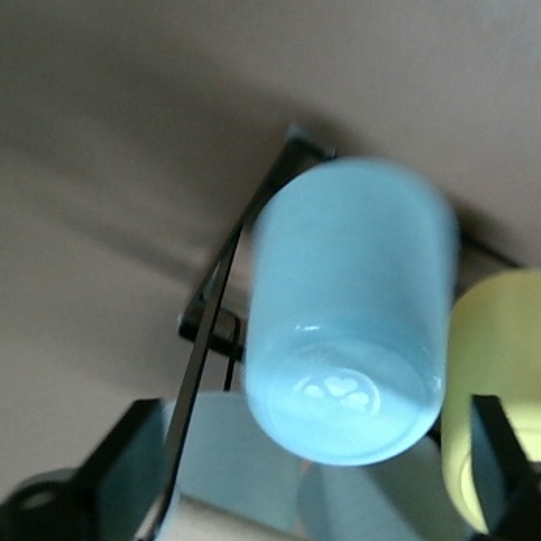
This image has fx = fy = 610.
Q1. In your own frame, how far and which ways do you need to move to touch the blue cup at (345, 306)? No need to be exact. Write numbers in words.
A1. Right by seven millimetres, then up by twenty-six millimetres, then forward by fifteen millimetres.

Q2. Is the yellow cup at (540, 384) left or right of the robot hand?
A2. Right.

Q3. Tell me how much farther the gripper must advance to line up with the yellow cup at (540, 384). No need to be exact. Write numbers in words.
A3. Fifty-four millimetres.

